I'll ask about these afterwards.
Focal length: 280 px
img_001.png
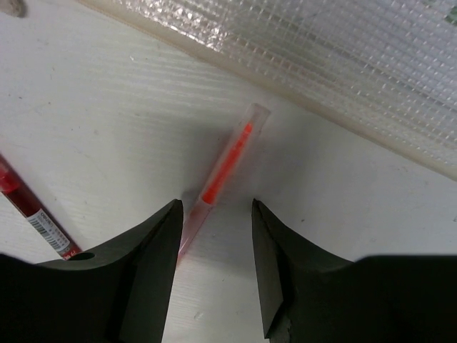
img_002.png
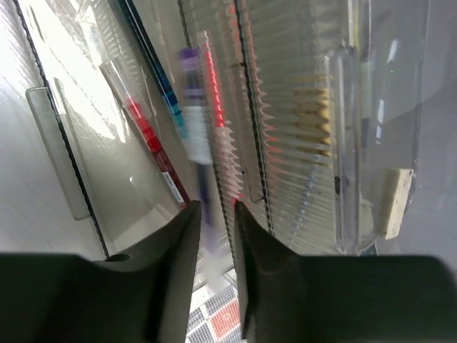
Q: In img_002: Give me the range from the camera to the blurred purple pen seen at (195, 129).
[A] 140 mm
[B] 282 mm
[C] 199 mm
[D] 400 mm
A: C
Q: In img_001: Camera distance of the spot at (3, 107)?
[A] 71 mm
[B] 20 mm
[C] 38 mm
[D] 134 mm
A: D
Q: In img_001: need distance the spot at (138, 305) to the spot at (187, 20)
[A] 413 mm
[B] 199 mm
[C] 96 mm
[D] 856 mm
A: C
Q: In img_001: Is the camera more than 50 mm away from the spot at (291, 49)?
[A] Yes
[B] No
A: A
